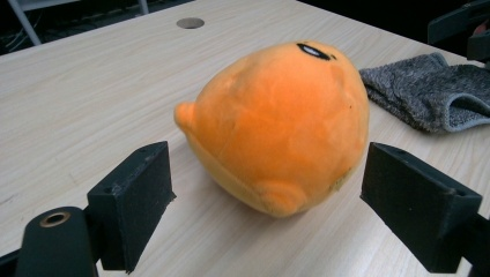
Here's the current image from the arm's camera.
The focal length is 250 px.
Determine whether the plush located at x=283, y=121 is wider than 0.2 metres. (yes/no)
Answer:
no
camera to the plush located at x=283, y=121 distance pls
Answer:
128 millimetres
